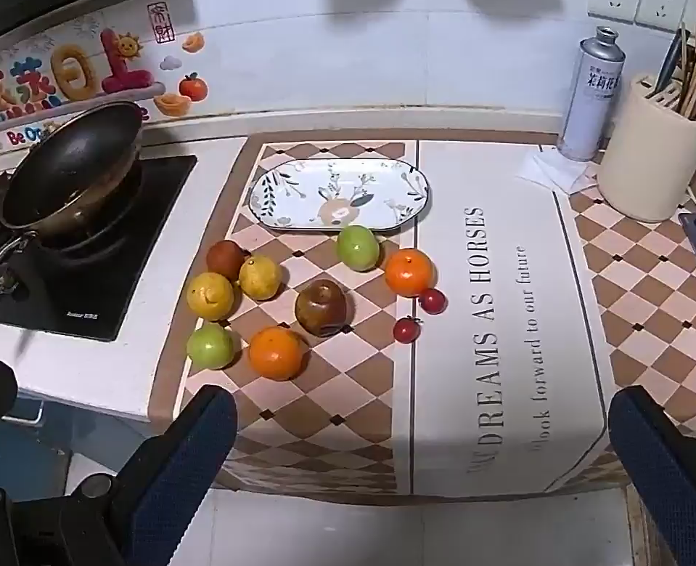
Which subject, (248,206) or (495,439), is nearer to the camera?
(495,439)

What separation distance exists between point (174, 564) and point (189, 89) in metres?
1.245

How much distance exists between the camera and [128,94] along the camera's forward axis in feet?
2.634

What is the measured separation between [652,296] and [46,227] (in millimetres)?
901

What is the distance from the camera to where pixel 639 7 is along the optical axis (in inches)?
20.51

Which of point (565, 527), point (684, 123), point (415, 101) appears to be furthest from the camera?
point (565, 527)

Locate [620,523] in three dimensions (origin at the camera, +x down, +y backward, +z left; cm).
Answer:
(70.5, -96.6, -73.6)

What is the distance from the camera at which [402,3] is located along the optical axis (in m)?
0.616

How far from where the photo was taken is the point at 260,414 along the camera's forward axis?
513 mm

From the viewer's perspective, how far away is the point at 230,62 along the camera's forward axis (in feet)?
2.423

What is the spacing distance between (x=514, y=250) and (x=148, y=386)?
54.3 cm

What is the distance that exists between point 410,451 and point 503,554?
79.2 cm

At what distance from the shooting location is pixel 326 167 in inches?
29.01

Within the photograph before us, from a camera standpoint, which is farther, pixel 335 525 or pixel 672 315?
pixel 335 525

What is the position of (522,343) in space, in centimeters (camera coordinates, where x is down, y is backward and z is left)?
(7.7, -52.4, -21.4)

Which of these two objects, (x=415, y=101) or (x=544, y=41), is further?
(x=415, y=101)

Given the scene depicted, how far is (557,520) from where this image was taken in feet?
3.334

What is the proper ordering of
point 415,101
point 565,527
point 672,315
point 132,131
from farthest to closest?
point 565,527 → point 415,101 → point 132,131 → point 672,315

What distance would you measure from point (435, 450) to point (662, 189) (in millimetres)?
511

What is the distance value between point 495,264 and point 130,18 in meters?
0.776

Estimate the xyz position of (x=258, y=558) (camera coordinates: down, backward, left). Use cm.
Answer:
(76.1, -106.8, 27.8)

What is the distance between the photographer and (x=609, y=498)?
1022 millimetres

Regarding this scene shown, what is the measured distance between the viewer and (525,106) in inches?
29.14
